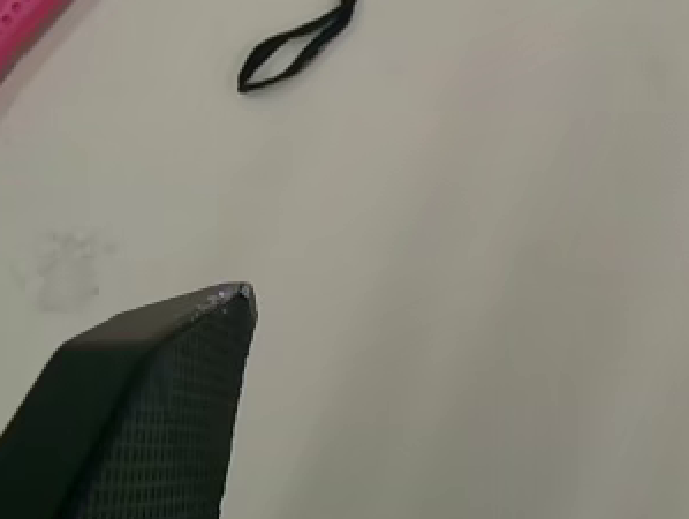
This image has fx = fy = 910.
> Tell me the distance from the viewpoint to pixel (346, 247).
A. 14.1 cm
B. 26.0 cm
B. 26.0 cm
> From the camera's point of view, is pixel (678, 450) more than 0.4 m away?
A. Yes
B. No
B. No
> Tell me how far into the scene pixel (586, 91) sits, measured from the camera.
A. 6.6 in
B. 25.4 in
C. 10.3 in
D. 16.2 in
C. 10.3 in
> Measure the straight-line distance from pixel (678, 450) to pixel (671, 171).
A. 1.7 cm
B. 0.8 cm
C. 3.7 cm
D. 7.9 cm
D. 7.9 cm
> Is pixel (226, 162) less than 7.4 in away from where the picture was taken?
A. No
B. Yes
A. No
